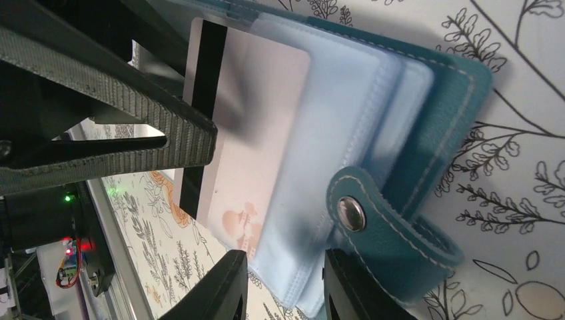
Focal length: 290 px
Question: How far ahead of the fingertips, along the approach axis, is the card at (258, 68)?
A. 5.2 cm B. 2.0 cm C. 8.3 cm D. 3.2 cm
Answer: D

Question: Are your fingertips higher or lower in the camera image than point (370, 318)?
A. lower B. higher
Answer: B

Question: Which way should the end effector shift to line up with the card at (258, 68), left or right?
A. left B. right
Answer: A

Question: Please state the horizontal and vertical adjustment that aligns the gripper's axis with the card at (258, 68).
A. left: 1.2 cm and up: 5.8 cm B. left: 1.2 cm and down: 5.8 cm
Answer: A

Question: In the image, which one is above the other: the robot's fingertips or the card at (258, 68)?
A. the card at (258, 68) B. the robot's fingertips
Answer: A

